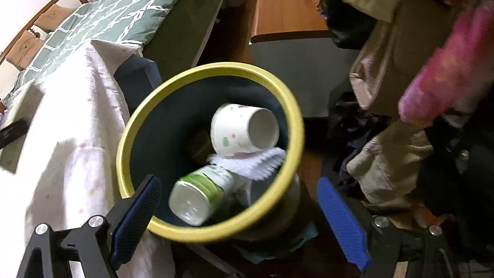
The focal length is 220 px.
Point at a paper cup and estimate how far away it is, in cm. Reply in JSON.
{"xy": [241, 129], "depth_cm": 26.5}
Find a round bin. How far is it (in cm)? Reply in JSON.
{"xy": [181, 107], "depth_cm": 32.0}
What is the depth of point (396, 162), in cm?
28.2
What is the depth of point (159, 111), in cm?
30.3
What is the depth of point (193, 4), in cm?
109.2
